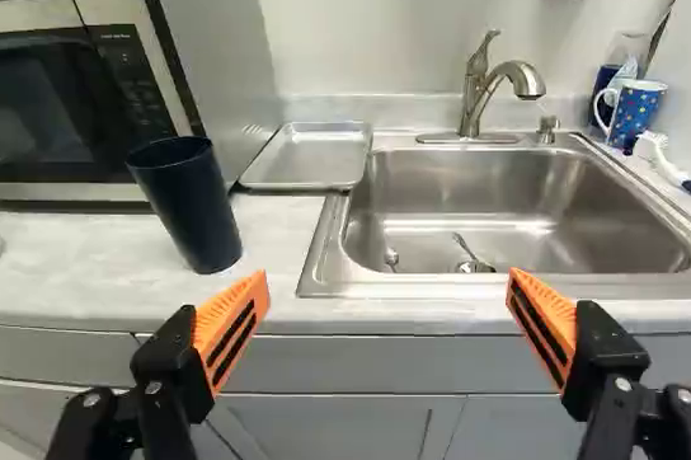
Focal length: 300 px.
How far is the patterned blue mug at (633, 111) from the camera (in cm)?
67.9
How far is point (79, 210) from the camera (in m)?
0.537
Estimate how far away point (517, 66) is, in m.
0.534
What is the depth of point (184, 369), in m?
0.110
